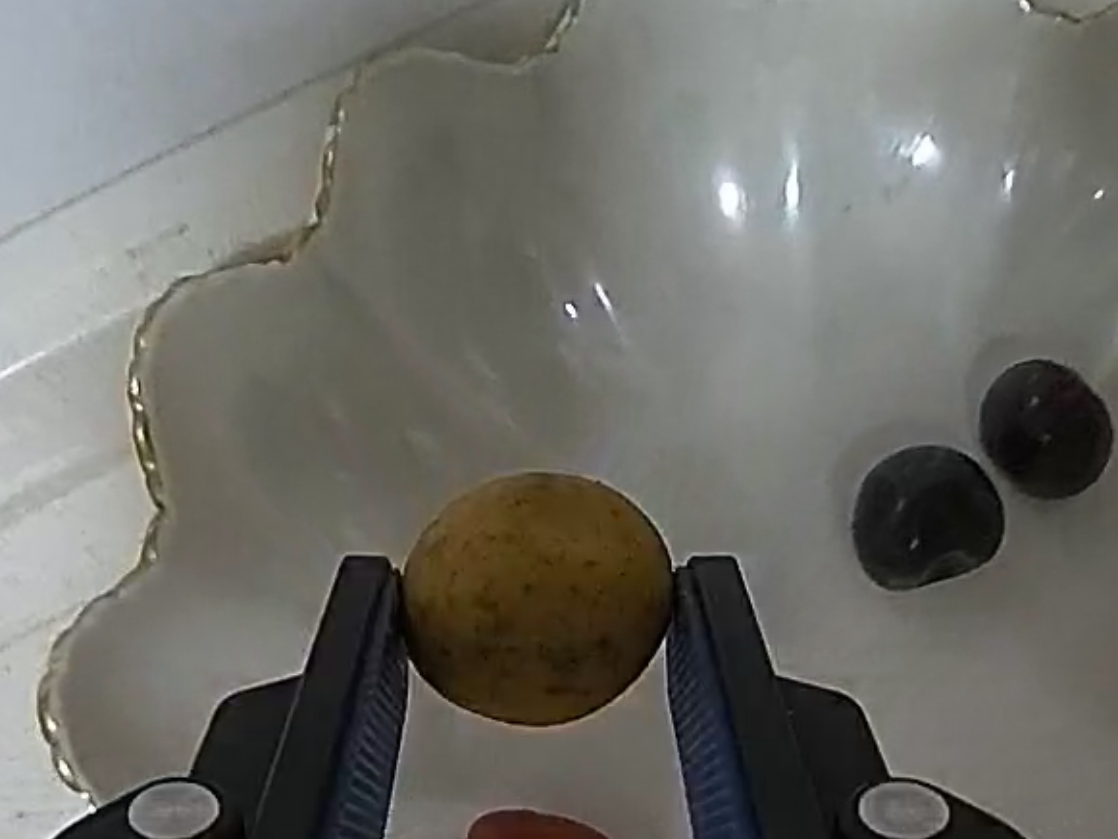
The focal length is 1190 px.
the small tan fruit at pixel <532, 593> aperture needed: 2.6 cm
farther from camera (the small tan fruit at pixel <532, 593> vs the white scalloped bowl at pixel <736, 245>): the white scalloped bowl
